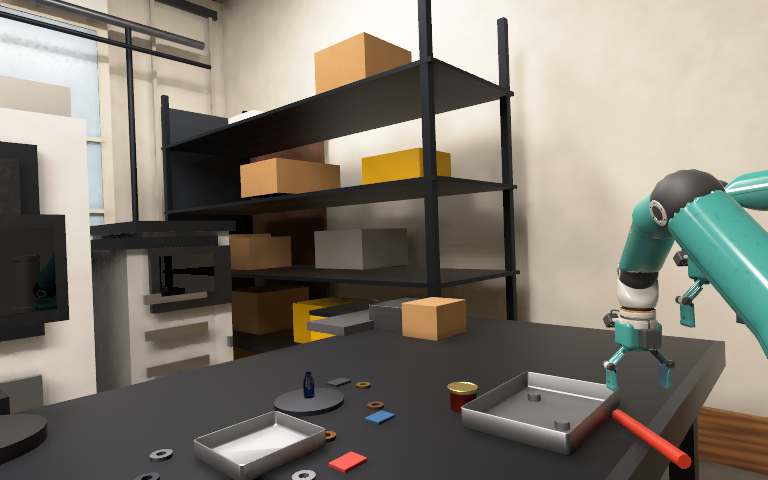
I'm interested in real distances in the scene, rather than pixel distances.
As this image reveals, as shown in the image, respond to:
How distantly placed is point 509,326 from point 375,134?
101.42 inches

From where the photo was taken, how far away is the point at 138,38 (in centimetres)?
516.0

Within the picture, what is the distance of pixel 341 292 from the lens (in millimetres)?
4624

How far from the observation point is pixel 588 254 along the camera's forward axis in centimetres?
307.7

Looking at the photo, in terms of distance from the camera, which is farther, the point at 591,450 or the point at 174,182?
the point at 174,182

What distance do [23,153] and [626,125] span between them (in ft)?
10.720

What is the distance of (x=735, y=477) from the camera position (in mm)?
2412

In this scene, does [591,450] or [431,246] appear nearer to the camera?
[591,450]

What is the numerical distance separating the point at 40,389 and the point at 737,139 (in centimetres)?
376.7

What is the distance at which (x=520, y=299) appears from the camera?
339.7cm

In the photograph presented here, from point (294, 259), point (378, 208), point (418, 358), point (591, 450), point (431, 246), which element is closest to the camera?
point (591, 450)

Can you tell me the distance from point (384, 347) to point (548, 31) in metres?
2.519

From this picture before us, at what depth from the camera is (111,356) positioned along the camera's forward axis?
10.117 ft

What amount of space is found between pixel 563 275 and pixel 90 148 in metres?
4.484

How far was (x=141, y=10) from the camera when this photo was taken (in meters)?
5.190

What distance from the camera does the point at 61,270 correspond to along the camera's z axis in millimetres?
1352

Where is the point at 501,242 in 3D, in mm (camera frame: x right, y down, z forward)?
(854, 18, 3482)

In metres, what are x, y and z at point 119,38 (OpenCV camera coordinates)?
(-2.769, -2.109, 5.017)

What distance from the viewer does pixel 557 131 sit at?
3186 mm

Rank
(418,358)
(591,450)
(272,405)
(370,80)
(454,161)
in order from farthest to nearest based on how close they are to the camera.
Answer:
1. (454,161)
2. (370,80)
3. (418,358)
4. (272,405)
5. (591,450)

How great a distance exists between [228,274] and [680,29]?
3.156m

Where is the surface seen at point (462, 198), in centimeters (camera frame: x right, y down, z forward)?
(60.4, -31.9, 369.0)
